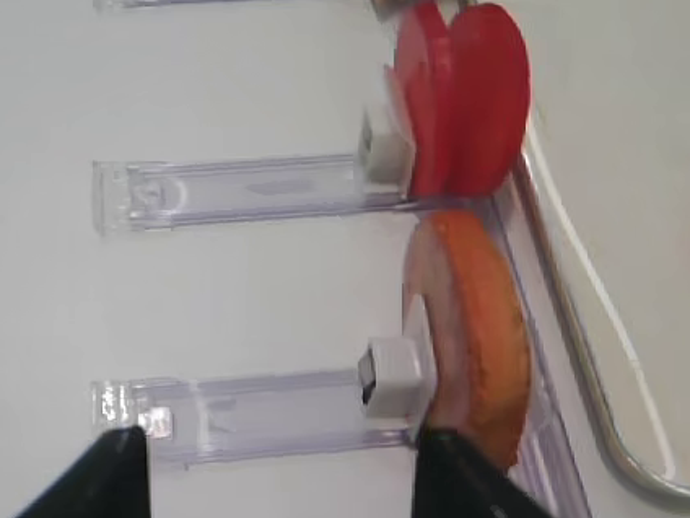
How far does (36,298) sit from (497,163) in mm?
205

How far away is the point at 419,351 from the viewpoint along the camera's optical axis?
11.48 inches

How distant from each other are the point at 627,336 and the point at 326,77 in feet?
0.64

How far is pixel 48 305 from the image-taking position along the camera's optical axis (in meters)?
0.34

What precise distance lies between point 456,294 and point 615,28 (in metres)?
0.27

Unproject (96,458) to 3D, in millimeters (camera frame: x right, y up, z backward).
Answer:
(-32, -26, -101)

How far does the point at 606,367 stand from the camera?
1.147ft

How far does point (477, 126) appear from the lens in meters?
0.33

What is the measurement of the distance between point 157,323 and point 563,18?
0.927 feet

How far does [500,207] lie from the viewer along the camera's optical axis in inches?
15.25

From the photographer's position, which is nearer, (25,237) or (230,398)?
(230,398)

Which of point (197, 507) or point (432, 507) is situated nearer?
point (432, 507)

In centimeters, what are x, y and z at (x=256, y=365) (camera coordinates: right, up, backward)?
(-3.7, -4.5, -33.2)

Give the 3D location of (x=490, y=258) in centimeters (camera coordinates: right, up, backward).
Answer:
(4.5, 0.0, -25.4)

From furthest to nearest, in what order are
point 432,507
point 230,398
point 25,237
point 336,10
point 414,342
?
point 336,10
point 25,237
point 230,398
point 414,342
point 432,507

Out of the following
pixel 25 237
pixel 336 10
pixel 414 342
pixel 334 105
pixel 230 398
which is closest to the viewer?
pixel 414 342

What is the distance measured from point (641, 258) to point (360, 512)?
17.8 cm

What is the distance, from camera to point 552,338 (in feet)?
1.16

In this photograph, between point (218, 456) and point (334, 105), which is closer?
point (218, 456)

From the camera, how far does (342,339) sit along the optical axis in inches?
13.52

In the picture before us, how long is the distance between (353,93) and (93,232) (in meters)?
0.15

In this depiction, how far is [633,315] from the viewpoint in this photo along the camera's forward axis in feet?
1.19

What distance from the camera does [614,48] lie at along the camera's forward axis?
0.45 m
